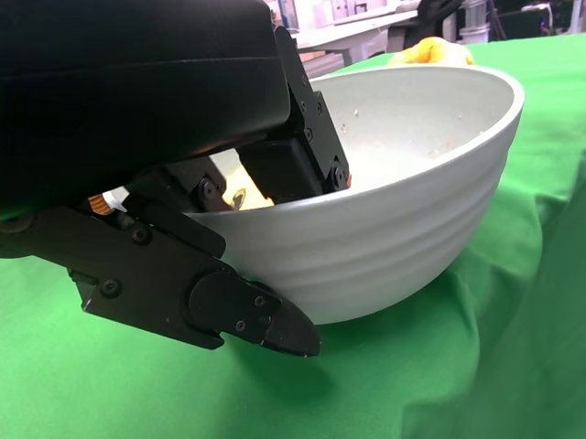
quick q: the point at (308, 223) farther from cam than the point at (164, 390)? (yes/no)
no
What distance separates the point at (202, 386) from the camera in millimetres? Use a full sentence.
Measured from the camera, the point at (202, 386) is 170 millimeters away.
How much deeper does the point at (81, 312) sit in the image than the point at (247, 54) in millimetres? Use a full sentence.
From the viewpoint, the point at (81, 312) is farther than the point at (247, 54) by approximately 167 millimeters.
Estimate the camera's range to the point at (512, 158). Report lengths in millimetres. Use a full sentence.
From the lens, the point at (512, 158) is about 289 millimeters away.
